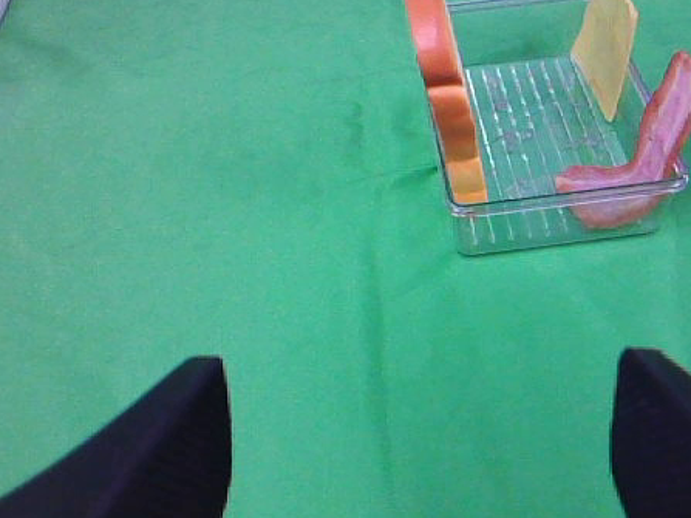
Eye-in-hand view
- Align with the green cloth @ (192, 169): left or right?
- Left
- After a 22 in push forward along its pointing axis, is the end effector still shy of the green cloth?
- Nope
